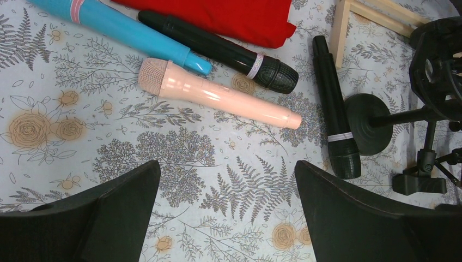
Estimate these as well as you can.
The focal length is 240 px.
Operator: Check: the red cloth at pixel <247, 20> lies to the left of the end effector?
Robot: no
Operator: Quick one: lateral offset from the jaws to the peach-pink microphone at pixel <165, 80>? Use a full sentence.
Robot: Taken left-right from the claw, the peach-pink microphone at pixel <165, 80> is located 7.7 centimetres left.
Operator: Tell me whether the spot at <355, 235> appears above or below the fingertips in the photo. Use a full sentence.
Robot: The spot at <355, 235> appears below the fingertips in the photo.
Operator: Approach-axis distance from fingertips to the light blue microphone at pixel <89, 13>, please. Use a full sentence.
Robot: Measured along the approach axis, the fingertips are short of the light blue microphone at pixel <89, 13> by 20.2 centimetres.
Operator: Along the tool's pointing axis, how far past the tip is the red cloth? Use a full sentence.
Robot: The along-axis distance from the fingertips to the red cloth works out to 26.0 centimetres.
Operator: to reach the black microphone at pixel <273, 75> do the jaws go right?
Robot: yes
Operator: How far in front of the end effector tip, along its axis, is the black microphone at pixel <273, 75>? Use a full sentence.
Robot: Ignoring sideways offset, the black microphone at pixel <273, 75> is ahead of the fingertips along the tool axis by 19.2 centimetres.
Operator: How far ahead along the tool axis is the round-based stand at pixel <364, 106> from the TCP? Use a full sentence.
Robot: Along the gripper's pointing direction, the round-based stand lies ahead of the fingertips by 20.8 centimetres.
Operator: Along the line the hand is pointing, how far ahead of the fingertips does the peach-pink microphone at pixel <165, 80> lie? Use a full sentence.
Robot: The along-axis distance from the fingertips to the peach-pink microphone at pixel <165, 80> works out to 14.5 centimetres.
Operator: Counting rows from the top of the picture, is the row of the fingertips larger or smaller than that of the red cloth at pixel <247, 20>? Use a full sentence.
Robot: The row number is larger for the fingertips.
